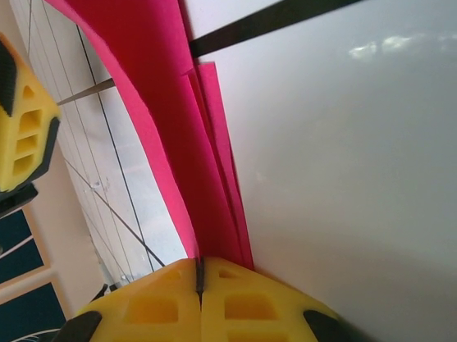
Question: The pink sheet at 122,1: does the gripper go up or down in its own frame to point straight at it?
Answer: up

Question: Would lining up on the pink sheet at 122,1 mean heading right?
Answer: no

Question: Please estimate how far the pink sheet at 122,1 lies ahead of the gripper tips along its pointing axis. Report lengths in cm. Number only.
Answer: 1.2

